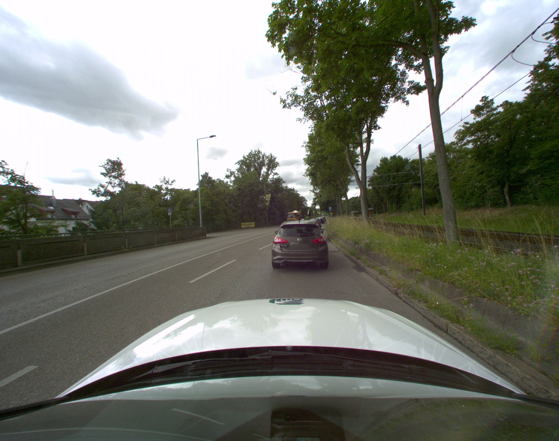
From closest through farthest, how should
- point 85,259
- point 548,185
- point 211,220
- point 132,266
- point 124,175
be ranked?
point 132,266 < point 85,259 < point 548,185 < point 124,175 < point 211,220

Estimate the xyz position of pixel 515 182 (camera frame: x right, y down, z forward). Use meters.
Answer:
(19.43, -3.07, 17.48)

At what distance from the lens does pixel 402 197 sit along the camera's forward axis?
42.7 metres

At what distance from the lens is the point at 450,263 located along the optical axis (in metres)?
3.59

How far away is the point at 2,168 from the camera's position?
41.0 feet

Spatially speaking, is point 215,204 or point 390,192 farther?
point 390,192

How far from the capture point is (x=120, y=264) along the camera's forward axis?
7.88m

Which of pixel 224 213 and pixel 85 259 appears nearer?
pixel 85 259

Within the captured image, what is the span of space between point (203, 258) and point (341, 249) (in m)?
6.05

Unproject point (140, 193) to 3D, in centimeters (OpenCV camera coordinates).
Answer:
(-2112, -371, 3085)

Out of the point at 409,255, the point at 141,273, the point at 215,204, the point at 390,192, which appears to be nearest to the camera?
the point at 409,255

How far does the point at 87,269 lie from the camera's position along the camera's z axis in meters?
6.96

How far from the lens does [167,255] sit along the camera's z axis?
31.8 feet

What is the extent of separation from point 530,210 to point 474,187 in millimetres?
7083

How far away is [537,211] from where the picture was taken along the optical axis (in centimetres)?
1476

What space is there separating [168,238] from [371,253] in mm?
13528

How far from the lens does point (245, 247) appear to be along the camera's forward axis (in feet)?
38.5

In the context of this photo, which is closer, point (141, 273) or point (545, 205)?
point (141, 273)

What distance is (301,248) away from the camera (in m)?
6.12

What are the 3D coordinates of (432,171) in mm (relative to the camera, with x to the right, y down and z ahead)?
(22068, -7050, 30930)

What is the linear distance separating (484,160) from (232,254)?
23.8m

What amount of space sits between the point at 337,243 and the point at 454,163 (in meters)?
31.9

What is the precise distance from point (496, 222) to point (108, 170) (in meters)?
34.4
